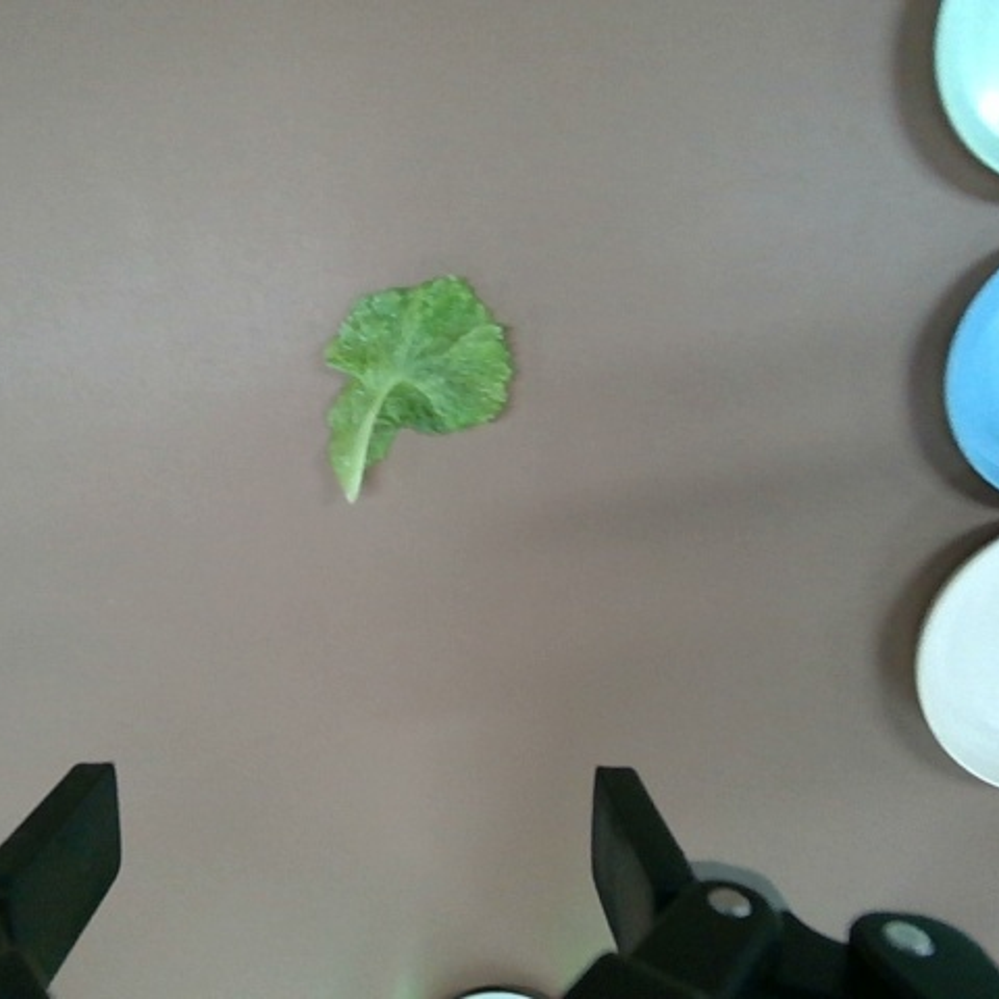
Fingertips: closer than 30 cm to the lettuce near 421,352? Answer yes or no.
no
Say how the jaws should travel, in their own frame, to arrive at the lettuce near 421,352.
right: 2.0 cm, up: 13.7 cm, forward: 42.5 cm
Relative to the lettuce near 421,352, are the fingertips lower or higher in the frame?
lower
